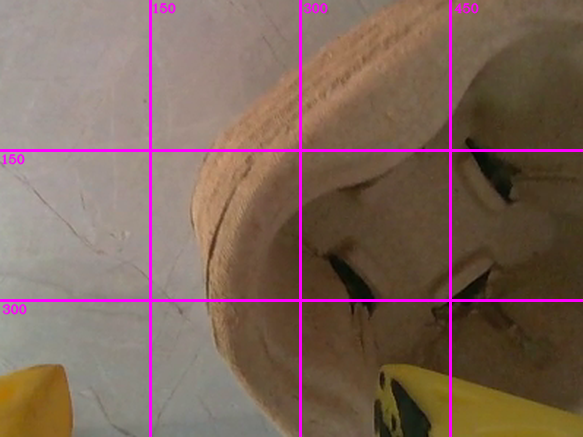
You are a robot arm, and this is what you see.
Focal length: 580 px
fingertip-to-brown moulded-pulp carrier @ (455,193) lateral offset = 6.0 centimeters right
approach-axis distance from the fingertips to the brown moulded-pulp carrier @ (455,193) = 6.3 centimeters
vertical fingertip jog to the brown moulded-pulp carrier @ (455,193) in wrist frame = 0.4 centimeters up
